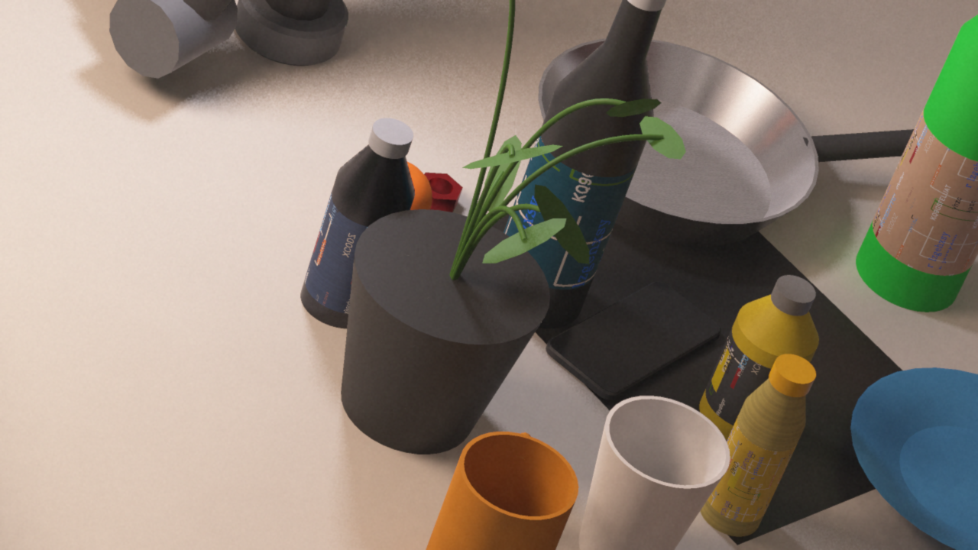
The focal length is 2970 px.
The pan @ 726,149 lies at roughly 2.5 m from the camera.
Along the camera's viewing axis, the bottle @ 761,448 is 2.1 m out.
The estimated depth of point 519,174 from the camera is 2.4 m.
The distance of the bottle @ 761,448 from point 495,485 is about 0.2 m.
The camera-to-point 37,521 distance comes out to 2.0 m.
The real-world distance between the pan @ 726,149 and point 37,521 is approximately 0.8 m.
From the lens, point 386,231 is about 2.1 m away.
